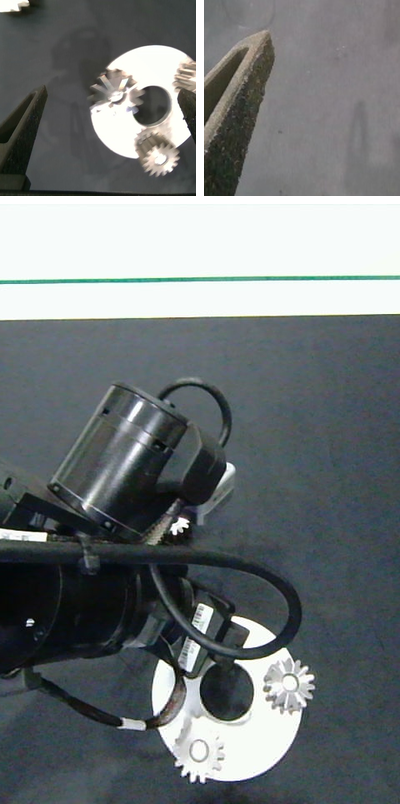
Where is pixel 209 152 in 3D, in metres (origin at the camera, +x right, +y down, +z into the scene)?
(-0.018, 0.011, 0.090)

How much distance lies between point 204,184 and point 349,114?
219mm

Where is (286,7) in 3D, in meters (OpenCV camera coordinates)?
(-0.012, -0.072, 0.320)

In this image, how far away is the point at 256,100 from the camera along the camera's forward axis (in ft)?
0.400

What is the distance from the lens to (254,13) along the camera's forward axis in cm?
32.7

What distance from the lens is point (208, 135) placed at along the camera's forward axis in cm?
9.0

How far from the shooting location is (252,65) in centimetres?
11.3

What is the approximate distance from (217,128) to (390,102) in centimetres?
21.5

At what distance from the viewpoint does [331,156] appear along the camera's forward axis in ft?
0.996

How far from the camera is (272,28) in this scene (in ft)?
1.058

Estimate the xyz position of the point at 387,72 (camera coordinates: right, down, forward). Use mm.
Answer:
(64, -19, 293)

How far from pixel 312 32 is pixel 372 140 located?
0.314ft

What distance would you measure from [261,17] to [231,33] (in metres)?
0.028

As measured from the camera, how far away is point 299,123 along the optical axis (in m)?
0.312

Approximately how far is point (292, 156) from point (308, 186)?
2.6 cm

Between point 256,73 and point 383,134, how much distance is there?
0.192 m

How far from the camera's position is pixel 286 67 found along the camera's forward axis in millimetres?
317

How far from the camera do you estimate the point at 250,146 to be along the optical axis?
0.324 metres
